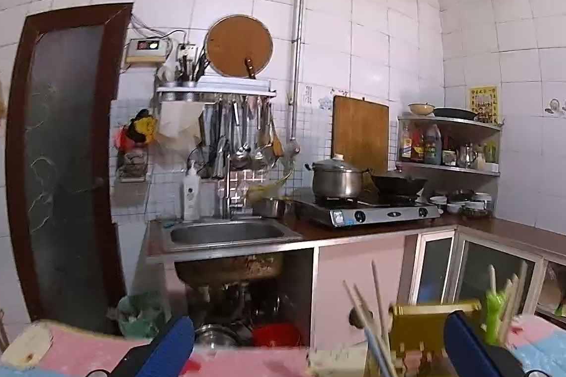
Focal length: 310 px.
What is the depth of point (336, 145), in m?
1.751
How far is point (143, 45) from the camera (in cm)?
108.9
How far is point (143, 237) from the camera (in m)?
1.352
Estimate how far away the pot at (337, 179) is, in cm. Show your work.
Actual size ≈ 22.8 cm
Opposite edges: (313, 175), (362, 177)
Size in pixels = √((362 - 313)² + (177 - 175)²) = 49 px
Depth = focal length × actual size / size in pixels = 310 × 22.8 / 49 = 144.2 cm
